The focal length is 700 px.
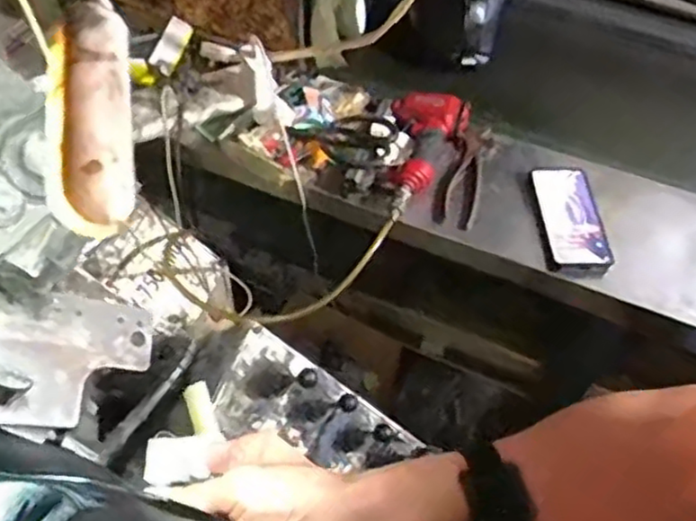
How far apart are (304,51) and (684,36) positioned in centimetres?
72.0

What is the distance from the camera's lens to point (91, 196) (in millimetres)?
199

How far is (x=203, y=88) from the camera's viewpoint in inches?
43.30

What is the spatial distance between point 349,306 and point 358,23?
664 mm

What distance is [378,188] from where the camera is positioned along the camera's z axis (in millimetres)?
1015

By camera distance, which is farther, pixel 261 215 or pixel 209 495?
pixel 261 215

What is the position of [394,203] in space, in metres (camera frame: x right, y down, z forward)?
(0.064, -0.079, 0.965)

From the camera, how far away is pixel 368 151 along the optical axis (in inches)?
40.66

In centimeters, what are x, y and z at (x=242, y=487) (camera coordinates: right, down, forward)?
(-6.2, 13.3, 40.8)

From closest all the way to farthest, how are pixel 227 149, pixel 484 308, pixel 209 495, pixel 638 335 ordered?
pixel 209 495, pixel 638 335, pixel 227 149, pixel 484 308

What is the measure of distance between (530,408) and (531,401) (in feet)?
0.060

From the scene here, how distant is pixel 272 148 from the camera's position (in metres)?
1.034

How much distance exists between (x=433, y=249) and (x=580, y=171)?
9.54 inches

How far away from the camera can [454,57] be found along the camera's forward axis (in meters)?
1.219

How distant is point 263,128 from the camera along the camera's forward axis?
41.43 inches

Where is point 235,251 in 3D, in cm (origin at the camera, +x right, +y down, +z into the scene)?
(-29.7, -2.5, 183.3)

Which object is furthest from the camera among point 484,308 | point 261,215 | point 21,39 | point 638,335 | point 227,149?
point 261,215

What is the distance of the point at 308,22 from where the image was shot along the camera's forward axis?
1.122 metres

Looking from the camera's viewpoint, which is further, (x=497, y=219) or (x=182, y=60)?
(x=182, y=60)

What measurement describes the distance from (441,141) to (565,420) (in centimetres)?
68.3

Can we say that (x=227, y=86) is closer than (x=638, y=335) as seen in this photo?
No

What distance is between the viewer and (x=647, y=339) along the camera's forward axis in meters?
0.930

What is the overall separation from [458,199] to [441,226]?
2.34 inches
